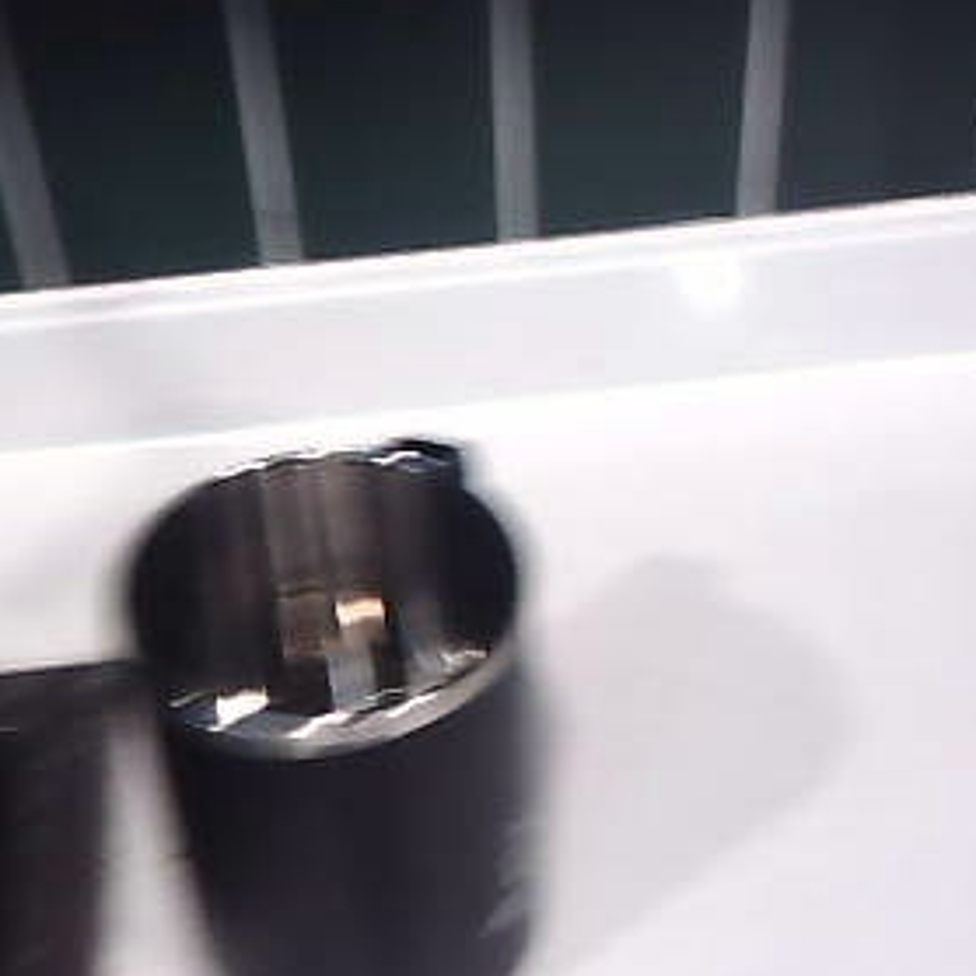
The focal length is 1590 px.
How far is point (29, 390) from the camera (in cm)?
52.3
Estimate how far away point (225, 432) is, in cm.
53.7
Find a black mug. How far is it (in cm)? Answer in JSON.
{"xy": [320, 596], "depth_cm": 36.2}
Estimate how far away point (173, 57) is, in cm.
47.1
